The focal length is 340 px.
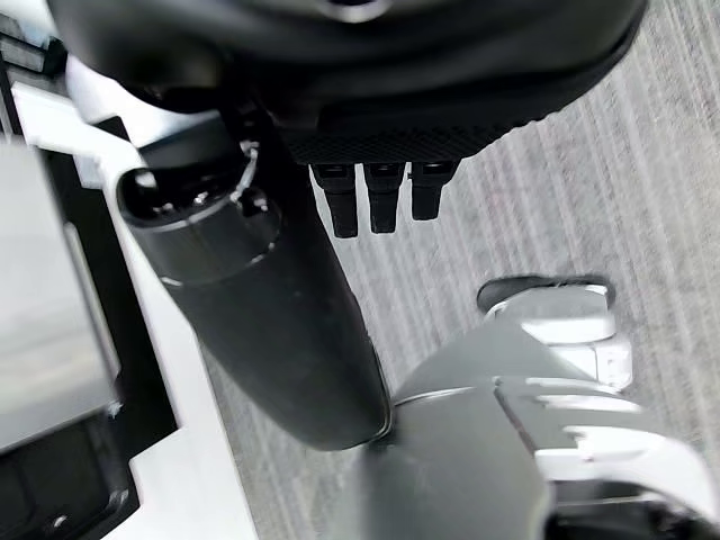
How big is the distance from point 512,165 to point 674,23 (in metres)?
0.279

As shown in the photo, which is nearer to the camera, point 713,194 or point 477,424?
point 477,424

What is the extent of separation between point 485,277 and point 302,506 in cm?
69.3

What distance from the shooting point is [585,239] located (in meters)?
0.544

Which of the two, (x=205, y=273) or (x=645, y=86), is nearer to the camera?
(x=205, y=273)

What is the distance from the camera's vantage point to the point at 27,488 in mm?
297

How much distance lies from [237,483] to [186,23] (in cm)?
87.8

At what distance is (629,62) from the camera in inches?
19.69

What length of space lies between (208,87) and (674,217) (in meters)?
0.664

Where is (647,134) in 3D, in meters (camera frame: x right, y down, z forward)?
(0.428, -0.216, 0.500)

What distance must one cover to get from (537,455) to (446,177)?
3.89 inches

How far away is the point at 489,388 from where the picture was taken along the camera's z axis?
138mm

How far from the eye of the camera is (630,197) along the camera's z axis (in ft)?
1.691

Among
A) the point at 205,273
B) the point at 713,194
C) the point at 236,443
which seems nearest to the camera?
the point at 205,273

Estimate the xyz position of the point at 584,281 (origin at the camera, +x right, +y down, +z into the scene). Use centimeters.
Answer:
(36.6, 0.3, 55.1)

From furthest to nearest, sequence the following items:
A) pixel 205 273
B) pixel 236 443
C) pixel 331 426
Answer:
pixel 236 443
pixel 331 426
pixel 205 273

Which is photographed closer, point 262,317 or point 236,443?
point 262,317

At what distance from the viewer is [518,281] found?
1.939ft

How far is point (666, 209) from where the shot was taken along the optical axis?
0.499 metres

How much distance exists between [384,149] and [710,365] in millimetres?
687

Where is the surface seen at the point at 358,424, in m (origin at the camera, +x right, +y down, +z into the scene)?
(0.000, 0.043, 0.100)

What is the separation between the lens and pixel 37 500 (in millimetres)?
301

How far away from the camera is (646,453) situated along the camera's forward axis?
11.6 centimetres
